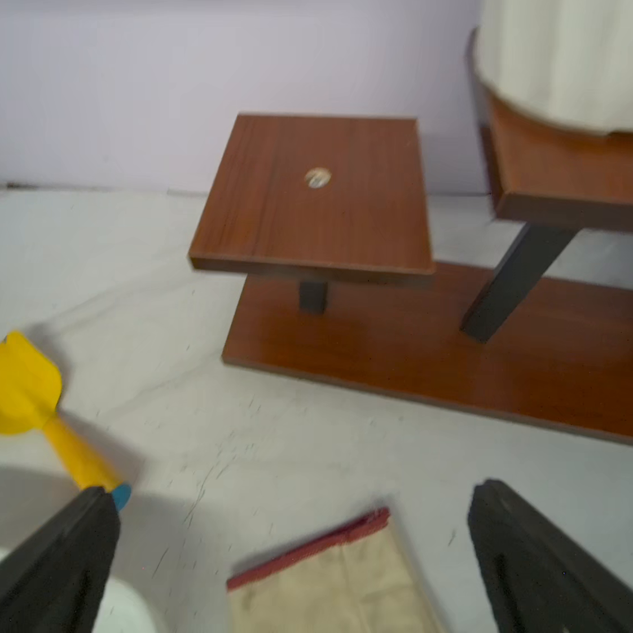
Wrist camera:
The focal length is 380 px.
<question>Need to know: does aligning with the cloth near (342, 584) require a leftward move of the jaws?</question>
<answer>no</answer>
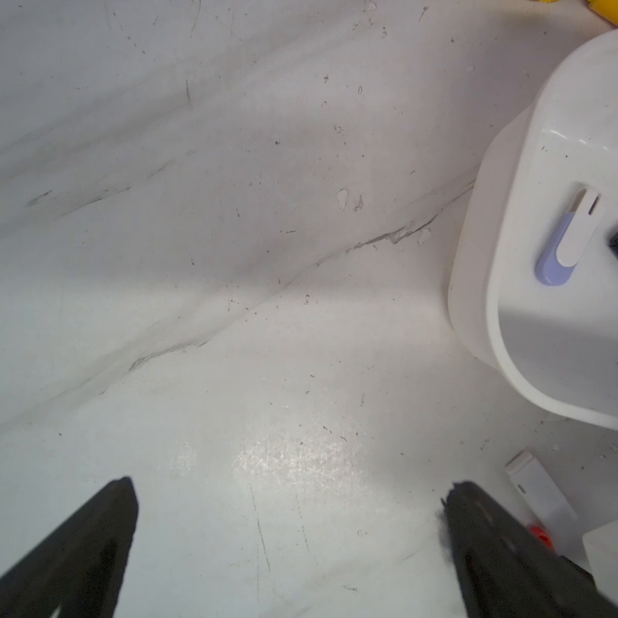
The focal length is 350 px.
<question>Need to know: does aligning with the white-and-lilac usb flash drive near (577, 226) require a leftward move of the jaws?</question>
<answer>no</answer>
